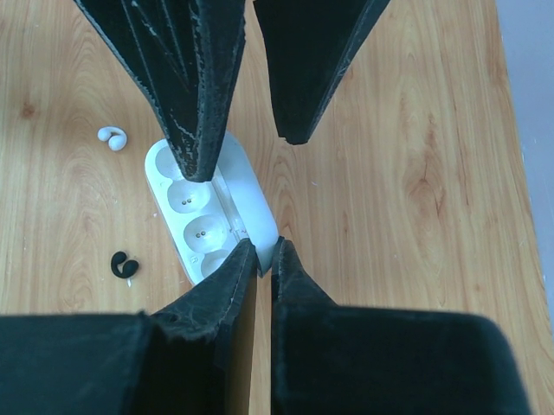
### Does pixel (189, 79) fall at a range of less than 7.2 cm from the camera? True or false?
False.

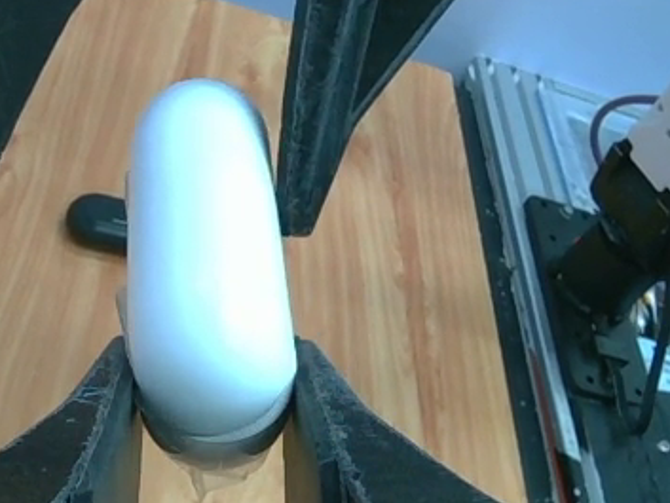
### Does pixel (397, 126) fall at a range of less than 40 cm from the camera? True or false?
False.

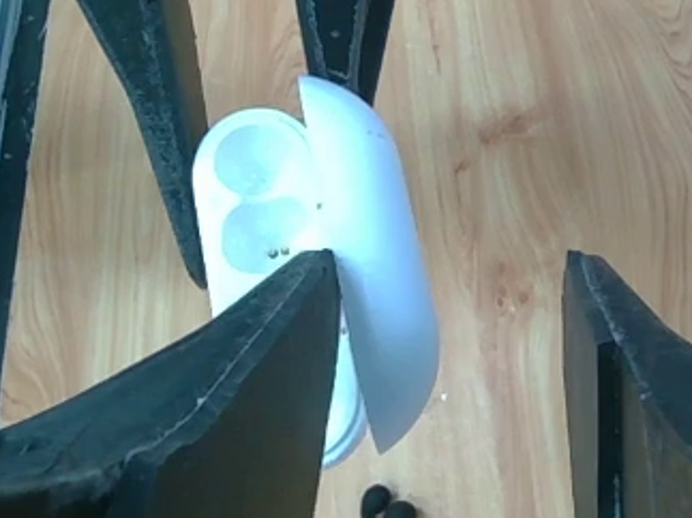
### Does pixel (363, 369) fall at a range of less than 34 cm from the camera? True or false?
True.

